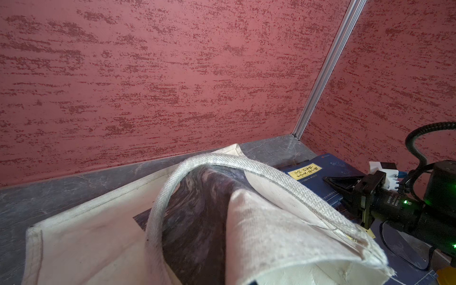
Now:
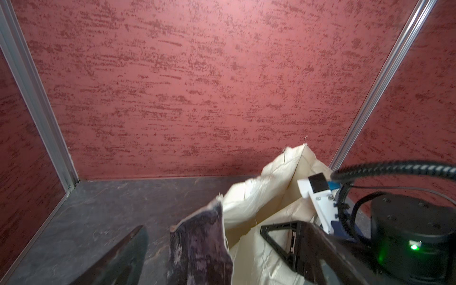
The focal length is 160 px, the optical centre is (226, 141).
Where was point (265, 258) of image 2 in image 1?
moved
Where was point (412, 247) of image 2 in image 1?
moved
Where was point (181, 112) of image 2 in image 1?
[82, 58]
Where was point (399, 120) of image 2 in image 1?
[367, 63]
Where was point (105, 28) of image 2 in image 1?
out of view
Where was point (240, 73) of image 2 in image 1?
out of view
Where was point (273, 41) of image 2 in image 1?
out of view
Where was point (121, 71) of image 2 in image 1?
out of view
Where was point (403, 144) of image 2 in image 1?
[371, 89]
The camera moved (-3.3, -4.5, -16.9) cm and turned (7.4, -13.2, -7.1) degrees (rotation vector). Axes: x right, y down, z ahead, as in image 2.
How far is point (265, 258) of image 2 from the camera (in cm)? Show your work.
In image 1: it moved, so can't triangulate
Estimated depth ≈ 26.9 cm
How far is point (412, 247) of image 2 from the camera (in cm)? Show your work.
In image 1: it moved, so can't triangulate
Estimated depth ≈ 15.2 cm
